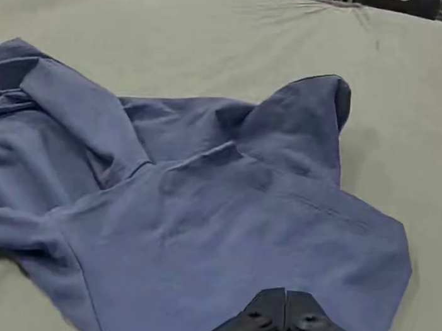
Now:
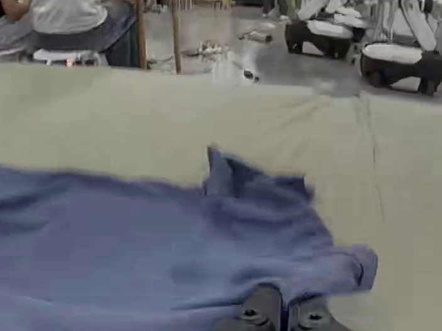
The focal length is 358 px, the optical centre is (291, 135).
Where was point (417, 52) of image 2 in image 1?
out of view
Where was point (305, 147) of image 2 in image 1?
[308, 38]
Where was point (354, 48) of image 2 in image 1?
out of view
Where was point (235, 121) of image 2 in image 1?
[234, 19]
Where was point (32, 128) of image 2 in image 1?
[21, 31]
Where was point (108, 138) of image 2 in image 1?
[101, 32]
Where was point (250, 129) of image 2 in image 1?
[250, 24]
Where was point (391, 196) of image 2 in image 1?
[402, 78]
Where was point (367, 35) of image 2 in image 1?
out of view
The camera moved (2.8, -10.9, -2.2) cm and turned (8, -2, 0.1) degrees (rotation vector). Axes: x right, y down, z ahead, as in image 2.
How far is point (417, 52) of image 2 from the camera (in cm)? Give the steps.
Match in image 1: out of view, so can't triangulate
Depth by eye ≈ 269.4 cm
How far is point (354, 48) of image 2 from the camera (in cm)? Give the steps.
Match in image 1: out of view, so can't triangulate
Depth by eye ≈ 398.0 cm
